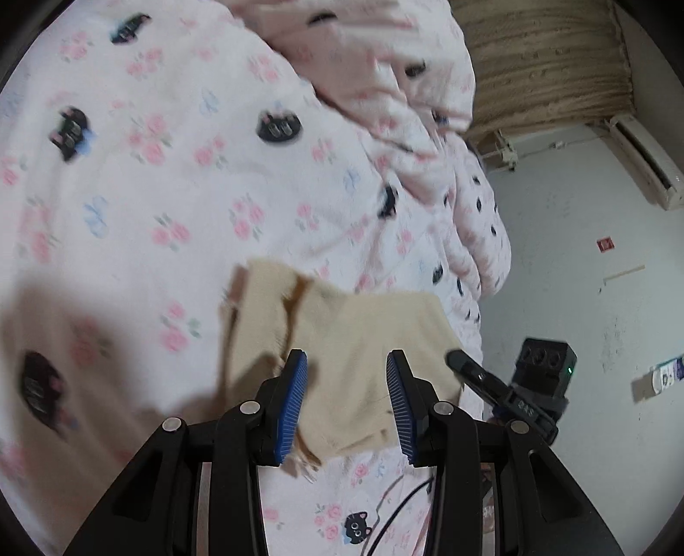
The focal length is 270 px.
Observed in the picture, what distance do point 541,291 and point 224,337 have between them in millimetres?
1643

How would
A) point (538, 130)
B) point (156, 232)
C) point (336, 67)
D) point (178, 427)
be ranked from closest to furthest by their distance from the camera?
point (178, 427) < point (156, 232) < point (336, 67) < point (538, 130)

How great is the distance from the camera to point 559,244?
1234 mm

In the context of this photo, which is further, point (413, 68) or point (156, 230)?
point (413, 68)

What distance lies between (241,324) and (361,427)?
0.374 feet

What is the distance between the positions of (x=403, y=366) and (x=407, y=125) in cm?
26.7

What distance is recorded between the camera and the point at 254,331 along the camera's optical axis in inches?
5.00

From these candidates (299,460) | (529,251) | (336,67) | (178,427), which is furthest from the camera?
(529,251)

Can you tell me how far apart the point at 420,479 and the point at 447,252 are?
1.164 feet

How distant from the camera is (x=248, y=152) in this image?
0.15 metres

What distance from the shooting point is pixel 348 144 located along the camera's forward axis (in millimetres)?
195

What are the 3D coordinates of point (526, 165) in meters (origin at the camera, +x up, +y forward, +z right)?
(0.912, 1.593, 1.451)

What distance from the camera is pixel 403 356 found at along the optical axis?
109 mm

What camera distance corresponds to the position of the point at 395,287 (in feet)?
0.91

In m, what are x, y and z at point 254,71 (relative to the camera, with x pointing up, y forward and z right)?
(0.148, 0.140, -0.062)

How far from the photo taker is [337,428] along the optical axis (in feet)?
0.50

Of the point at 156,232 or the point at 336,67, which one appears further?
the point at 336,67

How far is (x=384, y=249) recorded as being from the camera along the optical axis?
9.37 inches

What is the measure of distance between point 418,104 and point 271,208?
9.94 inches

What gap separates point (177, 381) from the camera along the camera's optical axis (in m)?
0.10

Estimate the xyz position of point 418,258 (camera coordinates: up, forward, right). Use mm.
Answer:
(23, 297, 88)

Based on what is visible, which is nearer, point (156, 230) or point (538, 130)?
point (156, 230)

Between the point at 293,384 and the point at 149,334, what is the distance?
0.07 m
